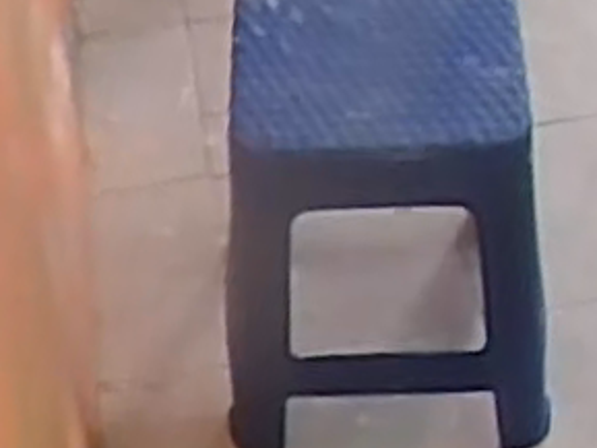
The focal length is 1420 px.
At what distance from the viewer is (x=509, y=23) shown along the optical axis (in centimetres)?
132.9

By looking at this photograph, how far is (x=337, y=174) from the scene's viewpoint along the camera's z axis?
129.5cm

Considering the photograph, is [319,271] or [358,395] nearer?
[358,395]

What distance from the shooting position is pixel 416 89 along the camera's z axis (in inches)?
51.24

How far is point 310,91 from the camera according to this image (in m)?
1.305

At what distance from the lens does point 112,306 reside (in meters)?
1.717

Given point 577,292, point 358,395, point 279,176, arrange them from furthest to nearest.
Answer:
point 577,292
point 358,395
point 279,176

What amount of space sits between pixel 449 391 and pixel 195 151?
54.6cm

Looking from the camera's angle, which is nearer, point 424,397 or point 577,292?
point 424,397

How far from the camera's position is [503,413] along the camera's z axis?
152.7 centimetres

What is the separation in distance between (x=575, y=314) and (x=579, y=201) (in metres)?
0.141

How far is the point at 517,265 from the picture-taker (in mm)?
1409

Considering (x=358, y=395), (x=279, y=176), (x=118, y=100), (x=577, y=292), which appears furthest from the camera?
(x=118, y=100)

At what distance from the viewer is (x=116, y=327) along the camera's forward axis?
1.708 m

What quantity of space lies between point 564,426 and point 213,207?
1.802ft

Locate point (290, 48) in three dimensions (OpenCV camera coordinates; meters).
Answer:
(-0.008, -0.167, 1.345)

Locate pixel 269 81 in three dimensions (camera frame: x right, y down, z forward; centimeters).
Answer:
(-2.6, -13.1, 131.0)

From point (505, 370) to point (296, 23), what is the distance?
0.433 meters

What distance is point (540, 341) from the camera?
4.852ft

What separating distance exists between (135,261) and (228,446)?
30.0 centimetres

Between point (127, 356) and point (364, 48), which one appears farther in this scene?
point (127, 356)

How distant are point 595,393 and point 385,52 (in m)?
0.522

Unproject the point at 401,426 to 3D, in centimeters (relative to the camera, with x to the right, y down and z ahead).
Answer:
(11.1, 21.7, 151.4)
